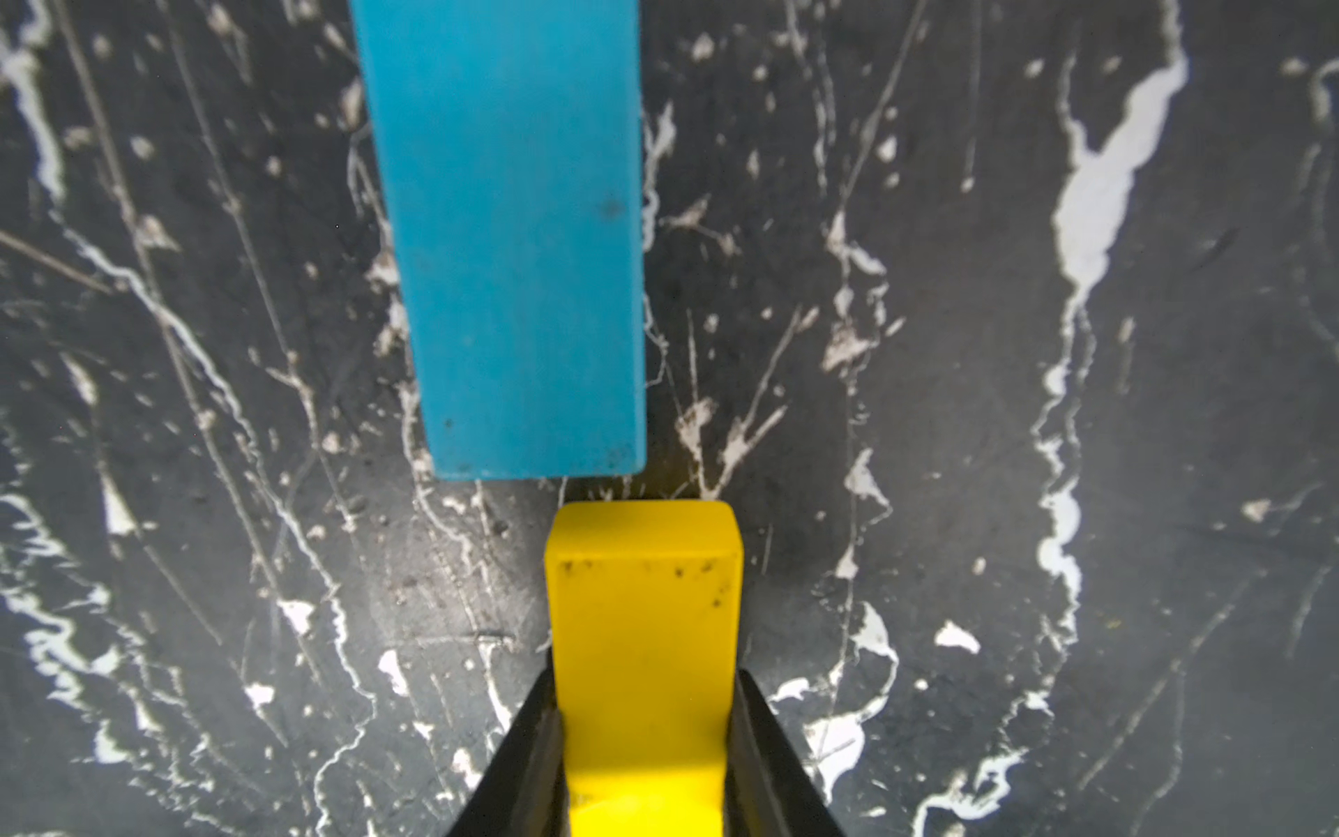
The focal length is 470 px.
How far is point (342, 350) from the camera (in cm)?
7.1
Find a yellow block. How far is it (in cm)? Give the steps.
Location: (644, 565)
Edge pixels: (554, 668), (734, 668)
Size in pixels = 734 - 554 = 180 px
Physical size ≈ 2.6 cm
Distance from the camera = focal length × physical size / size in pixels = 470 × 2.6 / 180 = 6.8 cm
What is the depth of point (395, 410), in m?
0.075
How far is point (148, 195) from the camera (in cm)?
6.4
